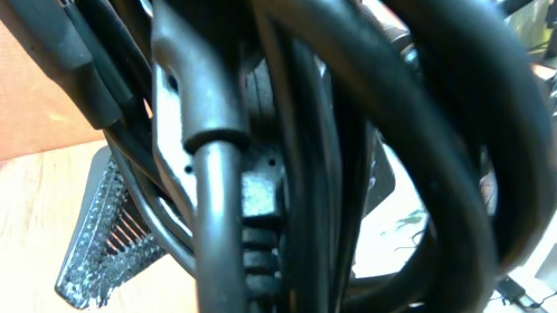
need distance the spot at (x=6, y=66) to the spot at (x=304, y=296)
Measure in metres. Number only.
0.783
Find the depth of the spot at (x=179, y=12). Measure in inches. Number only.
2.7
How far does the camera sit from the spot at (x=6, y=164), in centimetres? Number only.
72.8
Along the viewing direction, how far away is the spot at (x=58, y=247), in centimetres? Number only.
55.6
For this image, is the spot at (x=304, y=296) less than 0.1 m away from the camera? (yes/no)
Yes.
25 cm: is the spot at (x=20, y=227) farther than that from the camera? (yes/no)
Yes.
